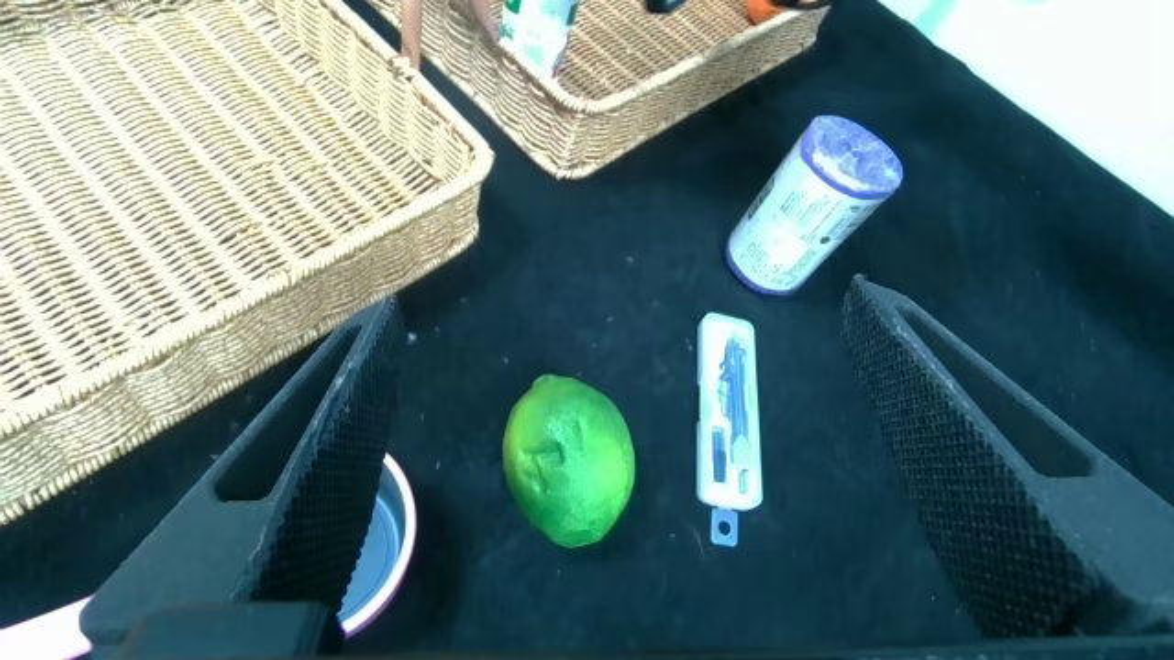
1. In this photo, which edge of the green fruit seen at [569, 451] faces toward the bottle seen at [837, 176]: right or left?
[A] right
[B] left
A
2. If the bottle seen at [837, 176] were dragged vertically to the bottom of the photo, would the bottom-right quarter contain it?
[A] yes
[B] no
A
